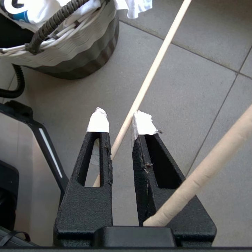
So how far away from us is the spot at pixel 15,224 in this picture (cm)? 44.5
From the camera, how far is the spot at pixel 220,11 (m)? 0.664
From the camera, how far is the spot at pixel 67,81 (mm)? 674
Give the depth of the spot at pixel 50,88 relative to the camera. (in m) 0.675
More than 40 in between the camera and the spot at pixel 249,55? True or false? false
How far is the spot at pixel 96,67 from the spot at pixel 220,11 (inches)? 15.0
